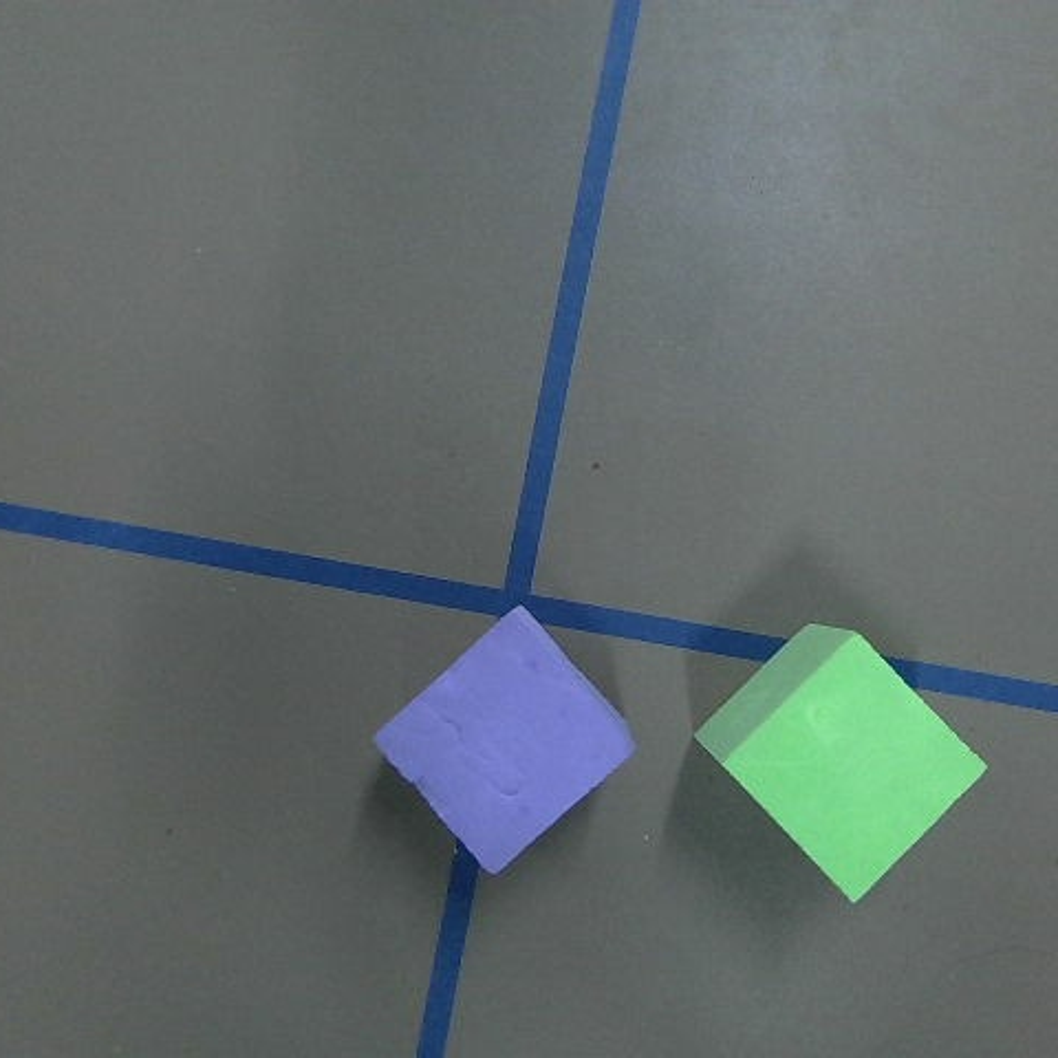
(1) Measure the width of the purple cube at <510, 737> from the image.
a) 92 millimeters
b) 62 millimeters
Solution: b)
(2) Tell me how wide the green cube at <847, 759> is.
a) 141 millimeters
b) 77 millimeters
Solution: b)
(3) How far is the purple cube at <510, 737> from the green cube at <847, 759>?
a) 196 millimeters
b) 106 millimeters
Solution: b)
